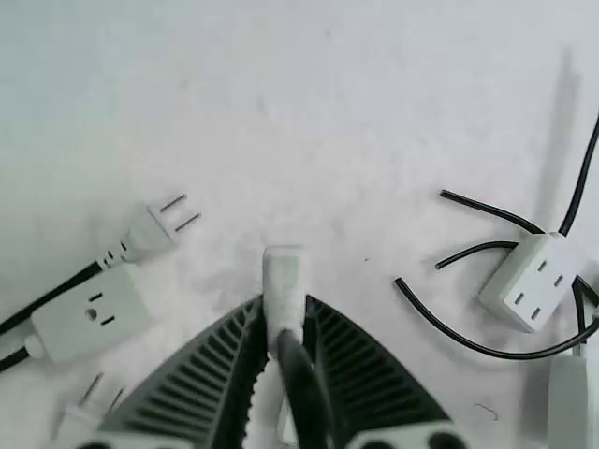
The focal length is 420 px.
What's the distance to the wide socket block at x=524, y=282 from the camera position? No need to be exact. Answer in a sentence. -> Looking through the camera, the wide socket block at x=524, y=282 is about 22 cm away.
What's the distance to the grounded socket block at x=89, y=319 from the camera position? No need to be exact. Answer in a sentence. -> Looking through the camera, the grounded socket block at x=89, y=319 is about 20 cm away.
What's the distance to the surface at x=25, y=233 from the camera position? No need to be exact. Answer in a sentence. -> Looking through the camera, the surface at x=25, y=233 is about 21 cm away.
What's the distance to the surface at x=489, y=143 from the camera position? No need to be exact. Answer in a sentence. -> Looking through the camera, the surface at x=489, y=143 is about 25 cm away.
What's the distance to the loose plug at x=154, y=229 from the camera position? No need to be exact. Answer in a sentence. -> Looking through the camera, the loose plug at x=154, y=229 is about 22 cm away.
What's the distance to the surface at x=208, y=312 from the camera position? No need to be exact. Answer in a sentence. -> Looking through the camera, the surface at x=208, y=312 is about 22 cm away.
